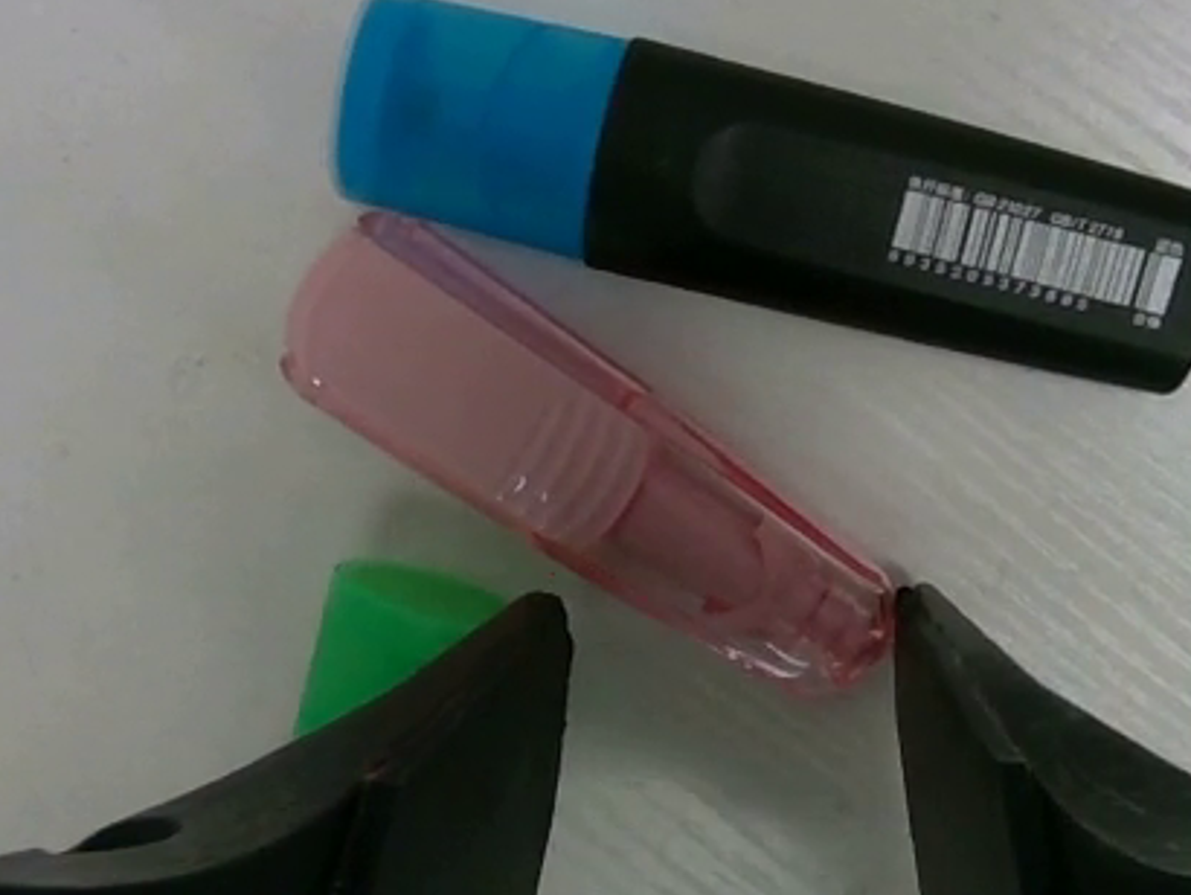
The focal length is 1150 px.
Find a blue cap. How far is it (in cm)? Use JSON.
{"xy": [469, 108], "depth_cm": 13.3}
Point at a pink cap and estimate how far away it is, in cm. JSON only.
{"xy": [411, 341], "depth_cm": 14.4}
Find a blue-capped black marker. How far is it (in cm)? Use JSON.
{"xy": [637, 158], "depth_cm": 13.2}
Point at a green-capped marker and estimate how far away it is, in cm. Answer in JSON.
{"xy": [393, 617], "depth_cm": 13.9}
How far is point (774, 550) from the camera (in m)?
0.145
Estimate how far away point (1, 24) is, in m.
0.153
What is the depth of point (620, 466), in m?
0.141
